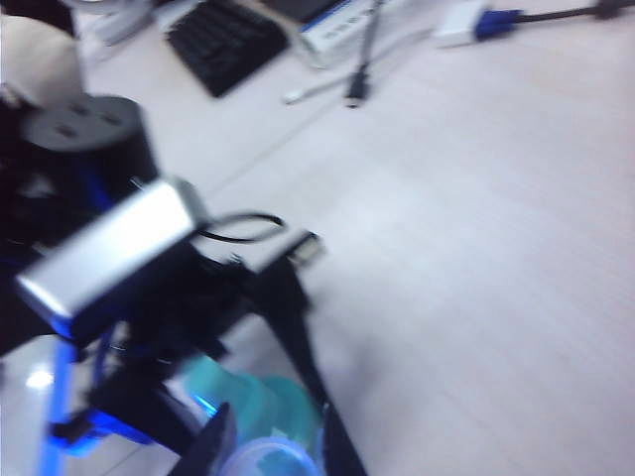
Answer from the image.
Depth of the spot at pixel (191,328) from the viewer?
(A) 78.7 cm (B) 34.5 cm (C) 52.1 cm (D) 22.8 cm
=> (D)
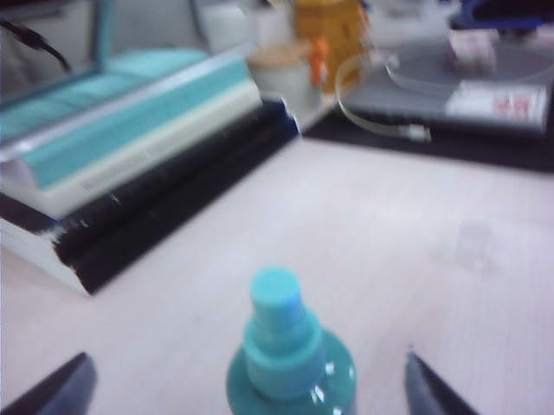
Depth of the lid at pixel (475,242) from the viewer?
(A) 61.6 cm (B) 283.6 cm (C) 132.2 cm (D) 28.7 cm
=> (D)
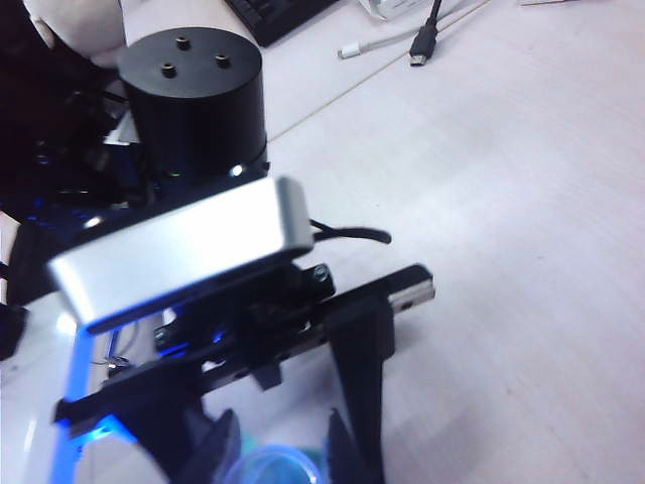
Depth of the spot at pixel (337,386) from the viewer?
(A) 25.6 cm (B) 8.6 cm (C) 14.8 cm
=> (A)
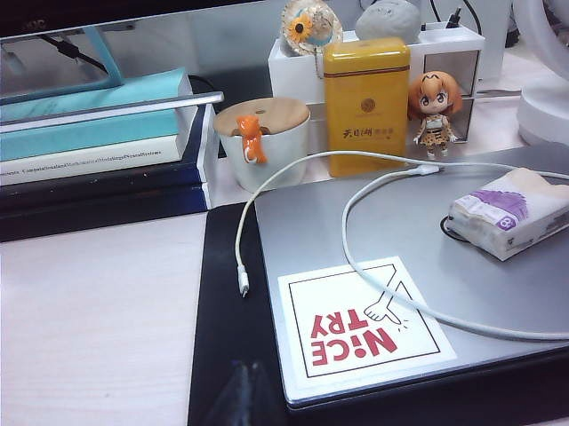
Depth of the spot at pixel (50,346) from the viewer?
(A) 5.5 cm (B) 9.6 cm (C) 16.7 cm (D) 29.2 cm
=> (D)
